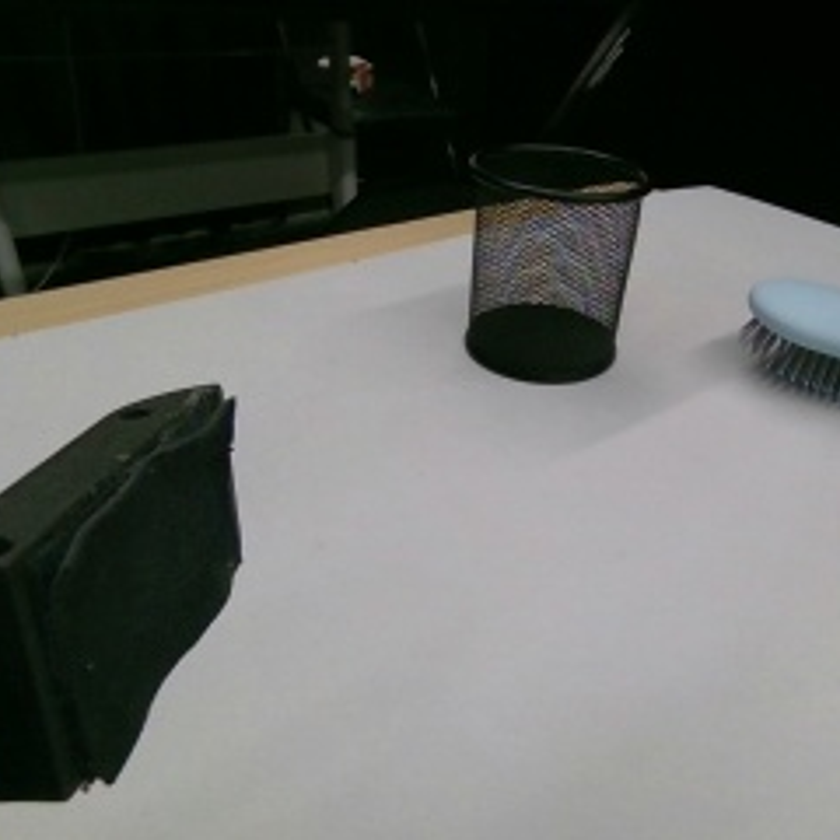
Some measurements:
width of the cup	7.5 cm.
the cup actual length	12.6 cm.
